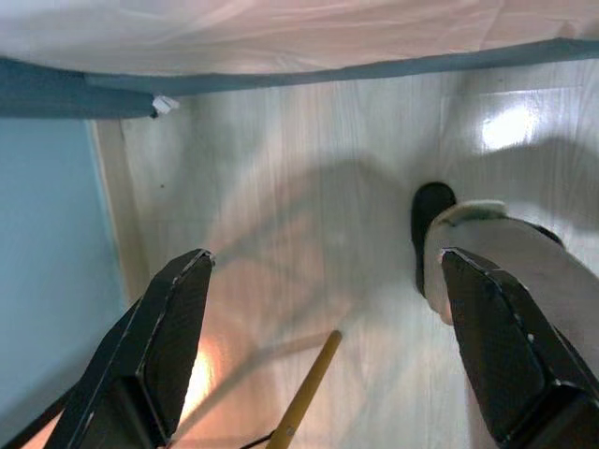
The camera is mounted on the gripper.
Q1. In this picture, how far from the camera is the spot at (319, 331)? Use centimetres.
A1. 70.0 cm

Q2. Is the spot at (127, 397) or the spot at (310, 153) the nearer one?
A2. the spot at (127, 397)

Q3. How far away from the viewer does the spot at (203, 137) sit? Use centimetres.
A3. 66.2 cm

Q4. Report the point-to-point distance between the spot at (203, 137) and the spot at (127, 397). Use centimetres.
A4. 63.8 cm

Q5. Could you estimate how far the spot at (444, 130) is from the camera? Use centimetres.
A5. 58.5 cm

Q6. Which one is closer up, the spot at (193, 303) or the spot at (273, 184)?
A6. the spot at (193, 303)

